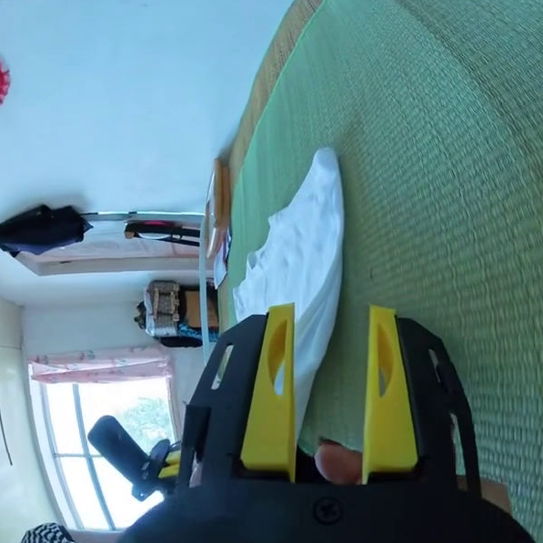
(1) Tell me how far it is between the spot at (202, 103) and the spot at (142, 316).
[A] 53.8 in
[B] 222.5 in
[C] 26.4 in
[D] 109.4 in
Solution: [D]
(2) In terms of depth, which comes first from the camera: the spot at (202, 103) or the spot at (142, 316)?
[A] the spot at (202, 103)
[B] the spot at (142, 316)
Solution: [A]
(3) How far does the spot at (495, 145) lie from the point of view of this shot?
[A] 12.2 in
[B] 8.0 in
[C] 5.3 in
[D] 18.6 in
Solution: [C]
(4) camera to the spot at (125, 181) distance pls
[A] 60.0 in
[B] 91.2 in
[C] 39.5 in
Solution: [A]
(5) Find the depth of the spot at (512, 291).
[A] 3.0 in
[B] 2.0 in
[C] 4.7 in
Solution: [C]
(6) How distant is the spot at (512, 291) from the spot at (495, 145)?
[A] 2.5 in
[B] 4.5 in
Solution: [B]
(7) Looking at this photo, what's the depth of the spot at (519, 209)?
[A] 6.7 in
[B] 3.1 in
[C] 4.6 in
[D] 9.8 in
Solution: [C]
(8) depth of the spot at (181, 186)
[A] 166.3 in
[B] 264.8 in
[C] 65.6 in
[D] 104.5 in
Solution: [C]
